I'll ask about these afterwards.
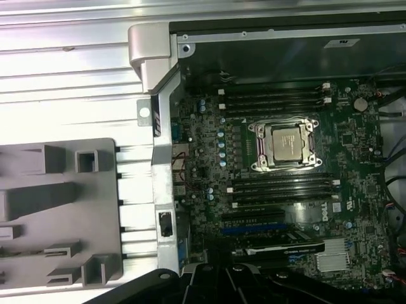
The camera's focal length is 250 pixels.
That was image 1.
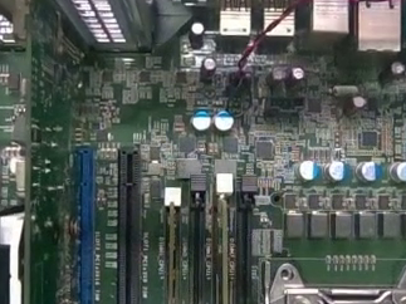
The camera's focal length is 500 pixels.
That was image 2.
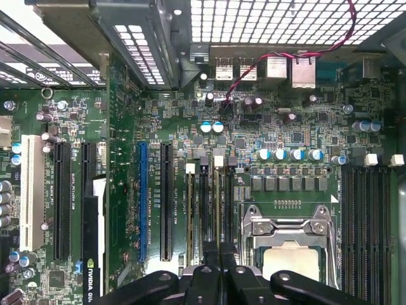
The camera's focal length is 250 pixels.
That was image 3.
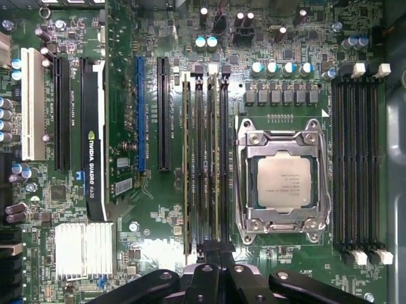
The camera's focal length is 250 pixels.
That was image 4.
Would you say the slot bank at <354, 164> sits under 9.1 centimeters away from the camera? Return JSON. {"result": false}
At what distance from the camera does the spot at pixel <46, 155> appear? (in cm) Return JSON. {"result_cm": 20.2}
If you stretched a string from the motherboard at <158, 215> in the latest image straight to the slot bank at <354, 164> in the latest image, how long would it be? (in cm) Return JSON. {"result_cm": 16.7}
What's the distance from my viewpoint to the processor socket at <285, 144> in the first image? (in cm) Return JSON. {"result_cm": 35.2}
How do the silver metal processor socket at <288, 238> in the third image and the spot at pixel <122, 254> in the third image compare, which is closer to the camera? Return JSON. {"result": "spot at pixel <122, 254> in the third image"}
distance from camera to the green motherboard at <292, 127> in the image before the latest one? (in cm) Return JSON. {"result_cm": 20.2}
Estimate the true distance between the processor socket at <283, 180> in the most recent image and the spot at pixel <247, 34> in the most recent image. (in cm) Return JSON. {"result_cm": 11.9}
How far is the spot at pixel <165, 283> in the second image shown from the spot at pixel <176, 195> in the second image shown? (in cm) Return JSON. {"result_cm": 4.2}
